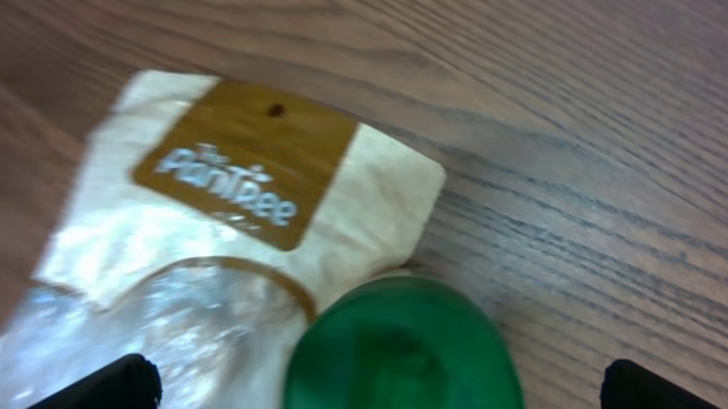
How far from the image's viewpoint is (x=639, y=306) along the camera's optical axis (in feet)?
0.593

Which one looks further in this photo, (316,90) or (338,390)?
(316,90)

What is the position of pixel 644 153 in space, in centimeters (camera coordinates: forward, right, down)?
(18.6, 12.1, -2.2)

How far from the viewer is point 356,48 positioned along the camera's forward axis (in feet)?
0.702

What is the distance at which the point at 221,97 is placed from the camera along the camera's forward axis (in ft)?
0.655

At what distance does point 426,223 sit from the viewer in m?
0.201

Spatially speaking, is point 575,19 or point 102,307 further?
point 575,19

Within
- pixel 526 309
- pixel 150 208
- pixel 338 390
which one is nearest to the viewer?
pixel 338 390

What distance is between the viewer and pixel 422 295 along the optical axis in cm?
11.7

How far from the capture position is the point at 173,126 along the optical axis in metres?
0.188

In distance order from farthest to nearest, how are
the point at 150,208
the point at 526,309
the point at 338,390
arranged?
the point at 526,309 > the point at 150,208 > the point at 338,390

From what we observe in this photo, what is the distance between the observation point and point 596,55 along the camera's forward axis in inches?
7.60

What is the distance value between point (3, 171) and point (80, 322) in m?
0.128

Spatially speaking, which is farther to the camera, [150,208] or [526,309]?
[526,309]

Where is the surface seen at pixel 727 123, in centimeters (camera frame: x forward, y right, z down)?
(18.0, 15.4, -3.5)

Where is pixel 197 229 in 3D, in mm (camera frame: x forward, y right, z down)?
(168, -61, 9)

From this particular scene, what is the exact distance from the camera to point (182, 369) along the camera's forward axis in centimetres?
17.5

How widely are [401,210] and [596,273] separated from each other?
88 mm

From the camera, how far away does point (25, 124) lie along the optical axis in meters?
0.245

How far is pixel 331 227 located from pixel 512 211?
80 mm

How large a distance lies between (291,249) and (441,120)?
90 millimetres

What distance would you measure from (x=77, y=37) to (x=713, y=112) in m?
0.308

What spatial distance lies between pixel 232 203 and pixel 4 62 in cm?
17.9
